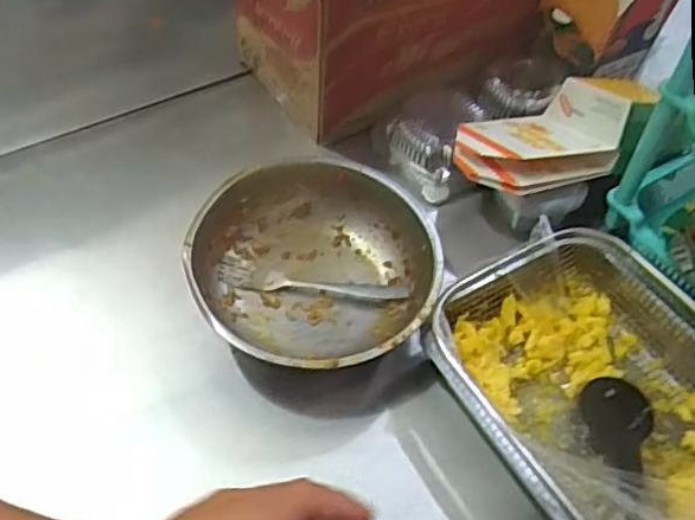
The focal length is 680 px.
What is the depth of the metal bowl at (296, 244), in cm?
63.4
